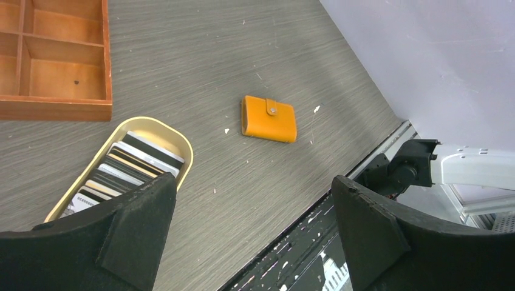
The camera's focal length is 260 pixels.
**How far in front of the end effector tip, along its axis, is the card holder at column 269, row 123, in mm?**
approximately 248 mm

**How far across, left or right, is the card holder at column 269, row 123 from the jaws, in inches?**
0.9 in to the right

